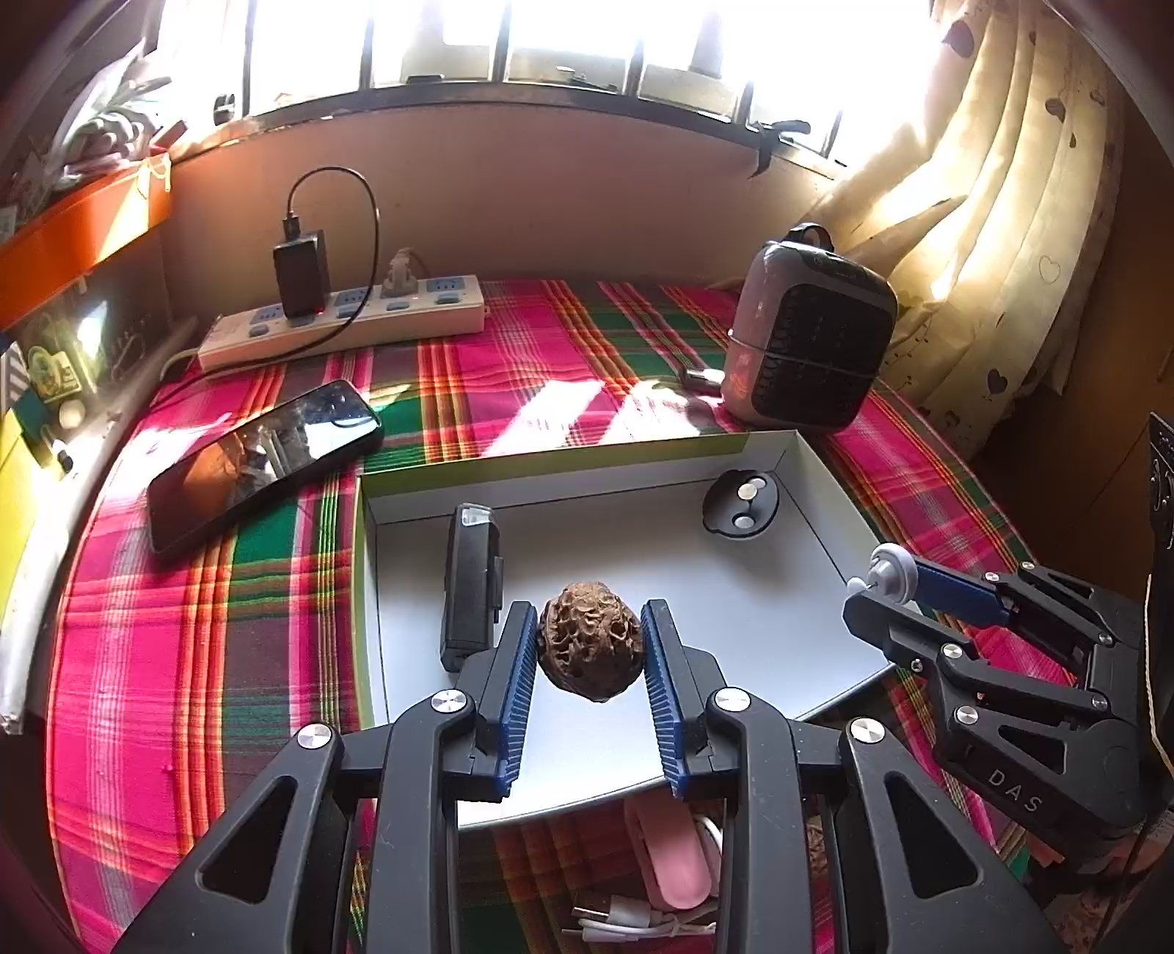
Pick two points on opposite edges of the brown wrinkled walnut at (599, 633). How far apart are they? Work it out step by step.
True span ≈ 2.7 cm
Edges: (549, 680), (629, 607)
Span in the image = √((629 − 549)² + (680 − 607)²) = 108 px
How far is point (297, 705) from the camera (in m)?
0.14
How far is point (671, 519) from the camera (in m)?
0.23
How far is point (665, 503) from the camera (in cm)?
23.8
